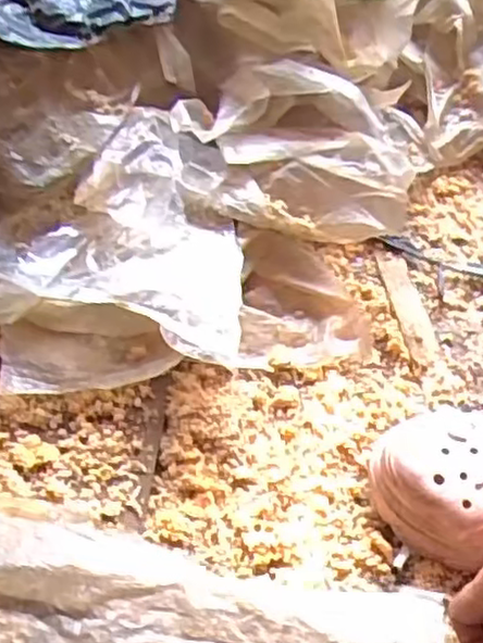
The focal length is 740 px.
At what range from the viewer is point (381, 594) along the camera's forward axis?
1.594 feet

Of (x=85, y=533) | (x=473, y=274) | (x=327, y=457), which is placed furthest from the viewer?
(x=473, y=274)

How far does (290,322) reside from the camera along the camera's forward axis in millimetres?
648

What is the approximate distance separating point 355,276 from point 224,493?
0.259 meters

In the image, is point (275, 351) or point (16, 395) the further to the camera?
point (275, 351)

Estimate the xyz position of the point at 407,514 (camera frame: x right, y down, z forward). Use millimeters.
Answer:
(118, 138, 510)

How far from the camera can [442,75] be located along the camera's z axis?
80.4 centimetres

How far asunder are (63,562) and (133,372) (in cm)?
15.4

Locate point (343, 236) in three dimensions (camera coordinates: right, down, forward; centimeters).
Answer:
(9.0, -7.5, 65.9)

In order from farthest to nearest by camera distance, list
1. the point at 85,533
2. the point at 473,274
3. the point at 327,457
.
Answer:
the point at 473,274, the point at 327,457, the point at 85,533

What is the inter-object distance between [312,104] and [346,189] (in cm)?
8.3

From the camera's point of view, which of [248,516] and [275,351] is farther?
[275,351]

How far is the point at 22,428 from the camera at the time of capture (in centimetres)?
56.1

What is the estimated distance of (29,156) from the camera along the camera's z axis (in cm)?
62.1

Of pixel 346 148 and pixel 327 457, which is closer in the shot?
pixel 327 457

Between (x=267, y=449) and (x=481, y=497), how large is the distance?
16.9 cm

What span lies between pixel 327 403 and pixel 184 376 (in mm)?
120

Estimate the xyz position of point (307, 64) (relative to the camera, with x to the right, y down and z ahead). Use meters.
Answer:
(0.061, -0.231, 0.691)

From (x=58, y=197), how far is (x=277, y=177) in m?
0.186

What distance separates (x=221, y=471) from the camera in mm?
559

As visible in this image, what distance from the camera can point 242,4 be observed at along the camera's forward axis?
2.355ft

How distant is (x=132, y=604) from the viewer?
460 mm

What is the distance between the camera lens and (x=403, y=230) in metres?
0.741
